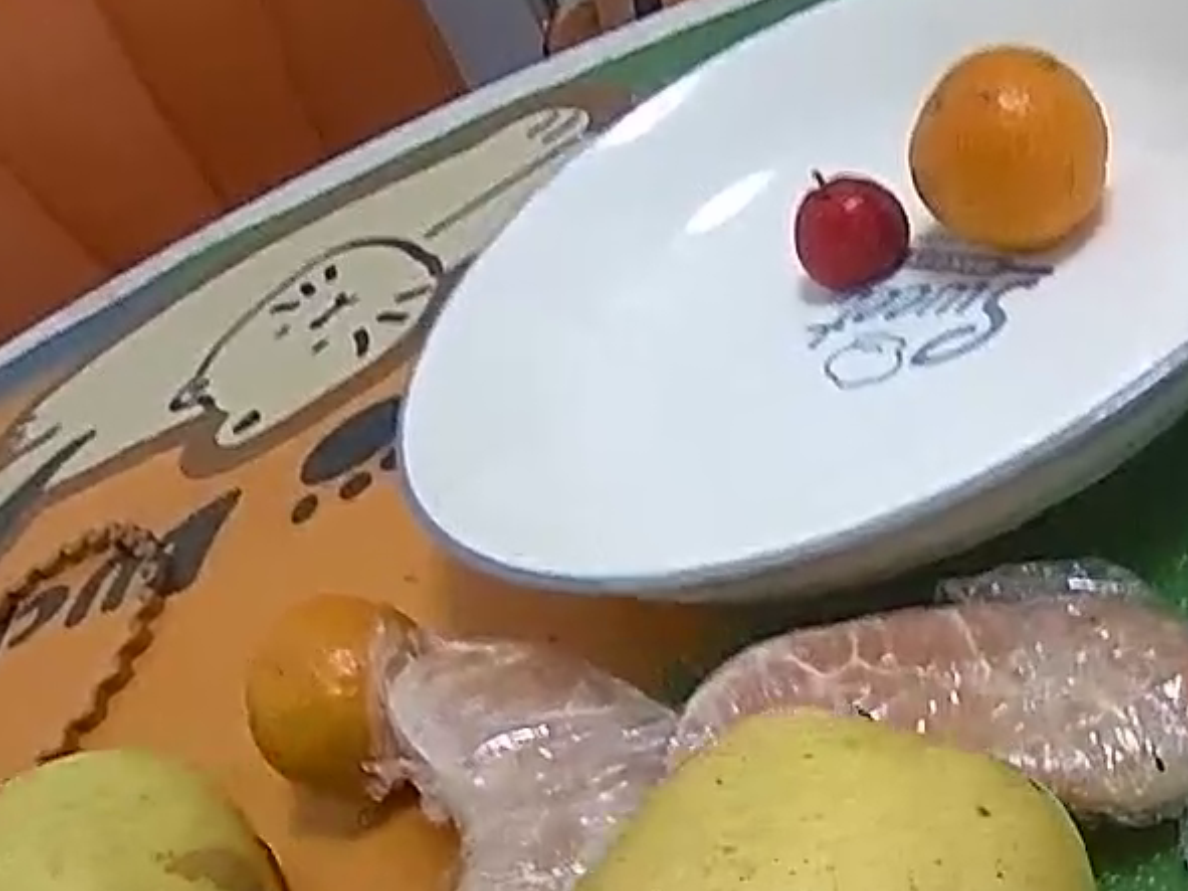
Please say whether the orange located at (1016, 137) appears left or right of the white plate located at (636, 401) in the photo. Right.
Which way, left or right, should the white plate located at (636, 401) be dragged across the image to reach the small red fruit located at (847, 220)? Right.
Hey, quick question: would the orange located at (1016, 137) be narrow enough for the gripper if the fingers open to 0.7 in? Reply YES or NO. NO.
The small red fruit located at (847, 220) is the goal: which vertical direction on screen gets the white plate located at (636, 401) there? Up.
